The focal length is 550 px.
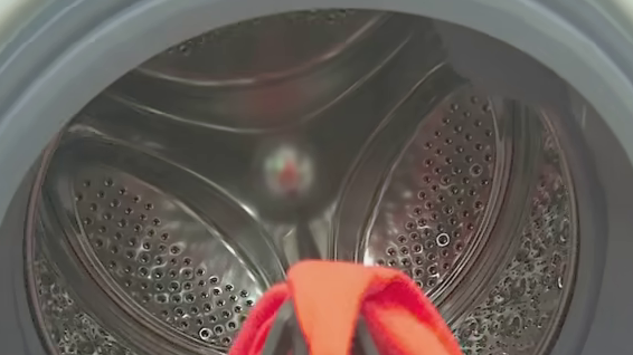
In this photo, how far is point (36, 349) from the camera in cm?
24.5

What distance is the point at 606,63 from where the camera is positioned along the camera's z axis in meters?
0.187

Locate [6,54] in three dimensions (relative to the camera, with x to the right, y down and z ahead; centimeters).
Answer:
(-9.7, -3.9, 17.5)

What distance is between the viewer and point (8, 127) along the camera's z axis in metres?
0.179

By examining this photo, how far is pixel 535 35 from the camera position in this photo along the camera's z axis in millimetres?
181

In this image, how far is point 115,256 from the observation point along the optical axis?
0.533 meters

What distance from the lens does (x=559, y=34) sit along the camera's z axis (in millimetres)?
181

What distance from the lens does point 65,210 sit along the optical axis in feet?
1.662

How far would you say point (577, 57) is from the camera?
0.184 metres

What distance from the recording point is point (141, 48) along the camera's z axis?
7.01 inches

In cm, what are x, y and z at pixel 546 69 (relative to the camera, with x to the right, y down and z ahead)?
(8.1, -3.8, 20.0)
